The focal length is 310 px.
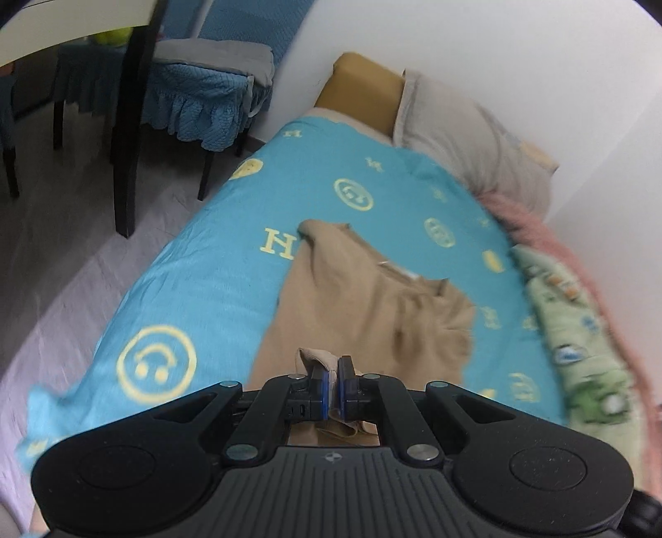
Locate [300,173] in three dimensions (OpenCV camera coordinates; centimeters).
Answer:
(-5.8, -20.0, 50.6)

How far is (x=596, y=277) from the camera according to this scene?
0.82 m

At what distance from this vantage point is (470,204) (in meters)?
0.81

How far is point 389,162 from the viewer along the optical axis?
2.336ft

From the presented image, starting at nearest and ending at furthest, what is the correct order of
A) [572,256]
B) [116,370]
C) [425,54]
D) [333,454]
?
[333,454], [116,370], [572,256], [425,54]

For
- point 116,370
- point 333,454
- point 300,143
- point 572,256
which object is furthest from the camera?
point 572,256

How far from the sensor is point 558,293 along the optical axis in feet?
2.04

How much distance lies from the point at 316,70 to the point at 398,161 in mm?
528

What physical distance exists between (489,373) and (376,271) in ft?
0.81

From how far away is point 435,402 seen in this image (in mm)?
87

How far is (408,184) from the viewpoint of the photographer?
0.68 metres

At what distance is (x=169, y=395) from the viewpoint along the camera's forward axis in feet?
0.73

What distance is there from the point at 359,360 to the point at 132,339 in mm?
229

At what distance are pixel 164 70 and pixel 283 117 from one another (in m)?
0.55

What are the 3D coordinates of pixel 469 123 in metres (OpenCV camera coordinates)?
(0.416, -0.511, 0.789)

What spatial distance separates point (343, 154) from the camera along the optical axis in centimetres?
62.5

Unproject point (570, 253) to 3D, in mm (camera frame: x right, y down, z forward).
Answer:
(676, -104, 692)

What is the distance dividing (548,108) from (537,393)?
1035 millimetres

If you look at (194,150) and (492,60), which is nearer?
(492,60)

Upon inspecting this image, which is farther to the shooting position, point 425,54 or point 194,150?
point 194,150

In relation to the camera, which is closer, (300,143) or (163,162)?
(300,143)

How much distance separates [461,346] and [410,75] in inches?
33.84

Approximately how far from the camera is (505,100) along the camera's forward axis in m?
0.84
